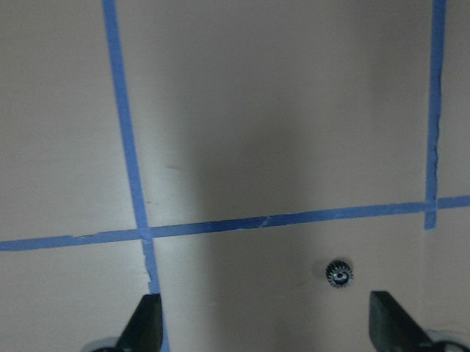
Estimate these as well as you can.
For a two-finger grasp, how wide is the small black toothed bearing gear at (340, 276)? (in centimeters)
Looks like 2 cm.
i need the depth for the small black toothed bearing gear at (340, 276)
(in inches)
Maybe 12 in.
